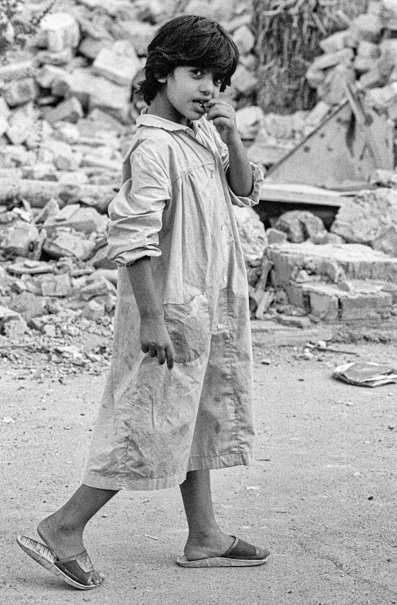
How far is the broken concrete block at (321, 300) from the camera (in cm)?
582.0
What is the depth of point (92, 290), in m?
5.848
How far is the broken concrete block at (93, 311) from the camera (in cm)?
559.4
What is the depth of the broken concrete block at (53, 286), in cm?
610.5
